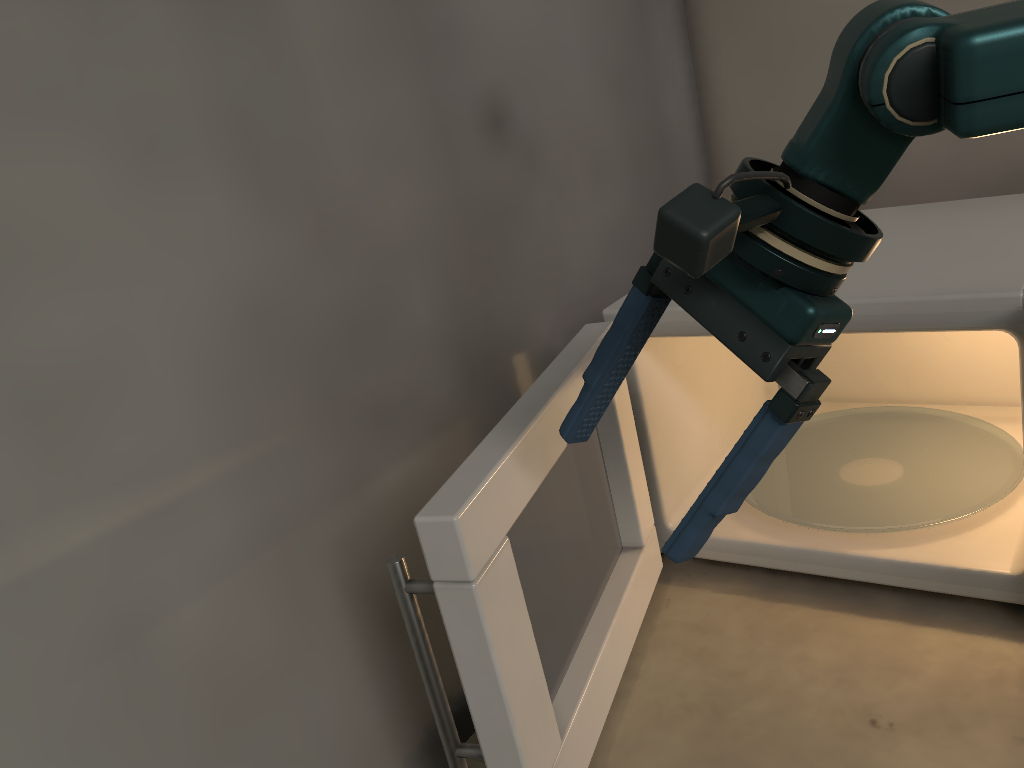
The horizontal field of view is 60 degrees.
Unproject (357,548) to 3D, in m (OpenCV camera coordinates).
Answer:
(-0.115, 0.123, 0.656)

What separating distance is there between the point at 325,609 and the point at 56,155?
345 mm

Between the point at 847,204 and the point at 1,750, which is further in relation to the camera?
the point at 1,750

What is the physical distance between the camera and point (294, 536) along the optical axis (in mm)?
609

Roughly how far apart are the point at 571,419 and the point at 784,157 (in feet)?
0.597

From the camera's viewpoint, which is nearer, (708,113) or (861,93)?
(861,93)

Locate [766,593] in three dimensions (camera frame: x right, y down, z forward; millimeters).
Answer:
(232, 191, 800)

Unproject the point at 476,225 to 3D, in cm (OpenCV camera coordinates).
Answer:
(-3.1, -13.7, 76.1)

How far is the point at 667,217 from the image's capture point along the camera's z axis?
33.0 cm

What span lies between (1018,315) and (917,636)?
268mm

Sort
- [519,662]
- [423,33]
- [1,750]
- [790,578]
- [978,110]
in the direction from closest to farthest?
[978,110], [1,750], [519,662], [423,33], [790,578]

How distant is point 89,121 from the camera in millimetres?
491

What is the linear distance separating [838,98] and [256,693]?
498 mm

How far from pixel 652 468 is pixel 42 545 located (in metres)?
0.537

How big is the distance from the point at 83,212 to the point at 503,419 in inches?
11.28

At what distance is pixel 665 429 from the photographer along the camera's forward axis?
33.66 inches

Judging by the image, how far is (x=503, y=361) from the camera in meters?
0.794

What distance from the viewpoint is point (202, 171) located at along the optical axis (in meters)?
0.548

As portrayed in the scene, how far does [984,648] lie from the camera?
0.673 meters

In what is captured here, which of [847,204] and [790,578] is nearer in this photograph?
[847,204]

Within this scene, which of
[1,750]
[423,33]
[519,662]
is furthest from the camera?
[423,33]

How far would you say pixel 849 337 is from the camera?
990 millimetres

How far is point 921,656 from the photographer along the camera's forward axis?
68.0cm
